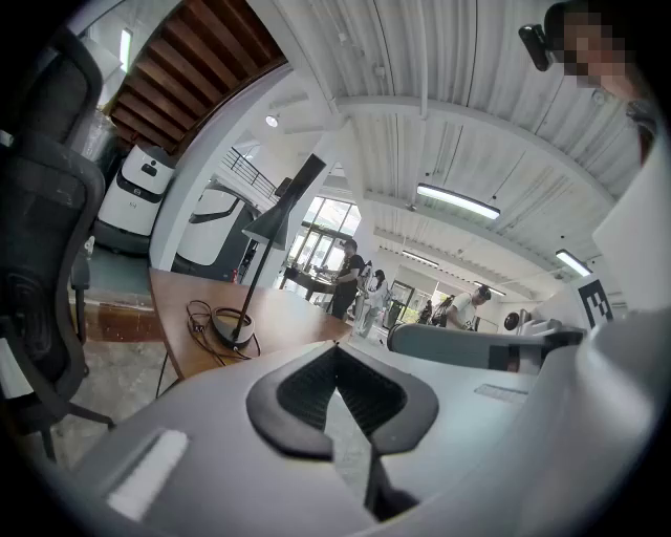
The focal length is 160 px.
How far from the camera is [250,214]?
1.578m

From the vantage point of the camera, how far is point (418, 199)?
261.9cm

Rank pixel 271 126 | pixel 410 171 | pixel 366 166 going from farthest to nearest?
pixel 271 126
pixel 366 166
pixel 410 171

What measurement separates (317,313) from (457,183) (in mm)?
2534

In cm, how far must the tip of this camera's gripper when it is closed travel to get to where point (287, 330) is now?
58.3

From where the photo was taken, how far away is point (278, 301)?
3.035 ft

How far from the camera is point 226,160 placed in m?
4.493

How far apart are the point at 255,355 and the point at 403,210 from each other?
3.232 metres

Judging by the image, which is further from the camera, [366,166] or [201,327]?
[366,166]

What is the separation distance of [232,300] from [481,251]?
4.672 m

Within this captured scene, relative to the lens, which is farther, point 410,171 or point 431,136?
point 410,171

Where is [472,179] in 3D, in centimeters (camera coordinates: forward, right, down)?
(157.1, 186.3, -117.9)

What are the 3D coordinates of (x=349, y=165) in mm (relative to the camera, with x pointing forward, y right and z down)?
(2202, 237, -1581)

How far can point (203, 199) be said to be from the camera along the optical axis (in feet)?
3.993

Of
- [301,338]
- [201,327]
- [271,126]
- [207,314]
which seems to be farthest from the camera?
[271,126]

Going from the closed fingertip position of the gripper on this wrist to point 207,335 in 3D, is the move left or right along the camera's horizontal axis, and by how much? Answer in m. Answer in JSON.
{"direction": "left", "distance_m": 0.340}

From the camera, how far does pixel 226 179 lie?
14.848ft

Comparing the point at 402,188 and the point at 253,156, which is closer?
the point at 402,188

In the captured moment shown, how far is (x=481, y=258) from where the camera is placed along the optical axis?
325.6 centimetres

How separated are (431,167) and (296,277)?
243.3 cm

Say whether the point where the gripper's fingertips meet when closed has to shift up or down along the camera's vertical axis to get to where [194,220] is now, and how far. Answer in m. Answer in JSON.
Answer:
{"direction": "up", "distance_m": 0.491}

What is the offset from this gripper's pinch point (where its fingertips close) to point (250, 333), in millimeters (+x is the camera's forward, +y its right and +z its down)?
(317, -264, 147)

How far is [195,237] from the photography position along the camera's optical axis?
119.2 centimetres

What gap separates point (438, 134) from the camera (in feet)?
4.198

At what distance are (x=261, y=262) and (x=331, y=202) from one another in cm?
674.6

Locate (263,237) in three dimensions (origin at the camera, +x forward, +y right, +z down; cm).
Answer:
(39.4, -18.7, -7.8)

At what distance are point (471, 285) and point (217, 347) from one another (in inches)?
228.83
